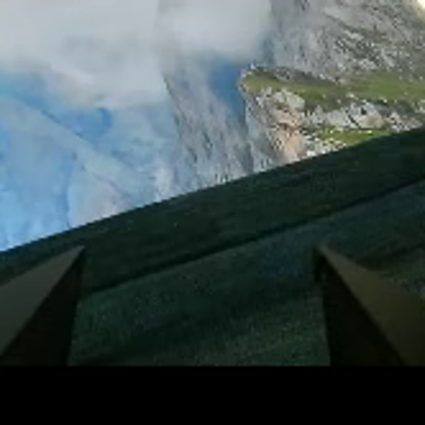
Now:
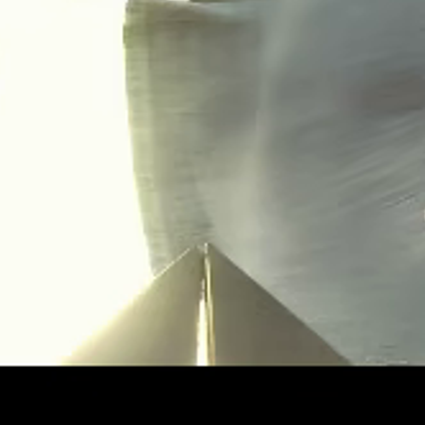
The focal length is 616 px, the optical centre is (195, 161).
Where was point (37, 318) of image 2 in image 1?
out of view
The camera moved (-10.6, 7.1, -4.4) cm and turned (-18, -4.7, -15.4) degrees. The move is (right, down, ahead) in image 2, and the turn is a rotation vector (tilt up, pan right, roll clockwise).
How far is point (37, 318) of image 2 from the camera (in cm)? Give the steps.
Match in image 1: out of view, so can't triangulate
Depth ≈ 44.6 cm
